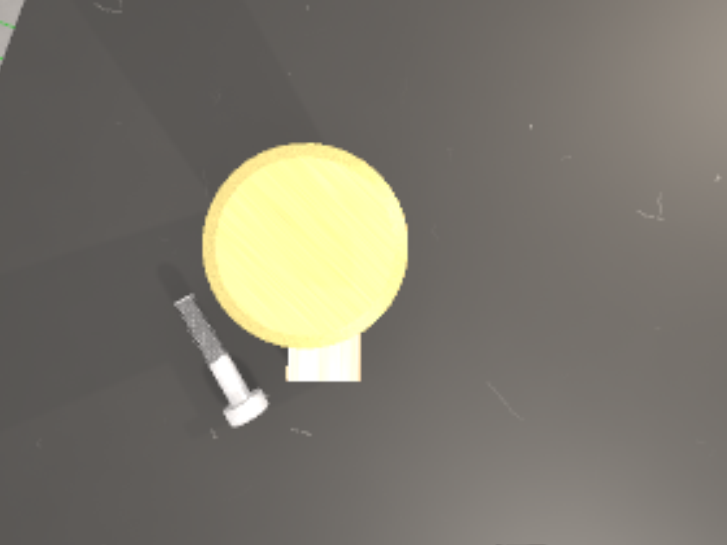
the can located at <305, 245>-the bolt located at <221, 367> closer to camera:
The can.
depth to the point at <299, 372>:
27 centimeters.
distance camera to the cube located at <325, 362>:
27 centimeters.
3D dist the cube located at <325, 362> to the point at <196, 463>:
9 centimeters.
